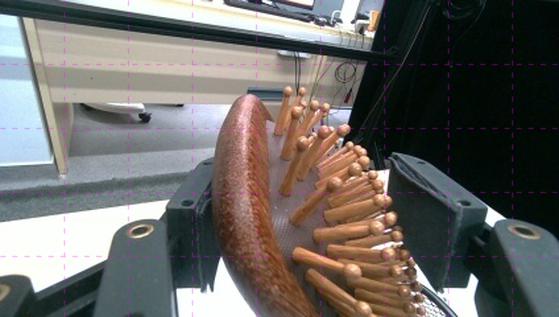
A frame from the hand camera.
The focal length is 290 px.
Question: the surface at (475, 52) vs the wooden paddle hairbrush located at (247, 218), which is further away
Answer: The surface at (475, 52).

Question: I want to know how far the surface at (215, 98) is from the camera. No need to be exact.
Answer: 1.3 metres.

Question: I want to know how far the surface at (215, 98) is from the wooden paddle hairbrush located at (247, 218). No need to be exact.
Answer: 1.4 metres.

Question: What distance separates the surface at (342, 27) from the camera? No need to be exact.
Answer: 1.5 metres.

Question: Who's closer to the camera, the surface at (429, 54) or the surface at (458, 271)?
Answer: The surface at (458, 271).

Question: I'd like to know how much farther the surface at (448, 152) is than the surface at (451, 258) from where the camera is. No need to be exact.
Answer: 1.2 metres.

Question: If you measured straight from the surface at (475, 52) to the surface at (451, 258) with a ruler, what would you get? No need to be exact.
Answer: 1.4 metres.

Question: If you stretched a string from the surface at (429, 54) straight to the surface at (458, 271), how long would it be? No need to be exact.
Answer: 1.4 metres.

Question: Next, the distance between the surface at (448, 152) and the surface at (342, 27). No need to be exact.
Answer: 0.8 metres.

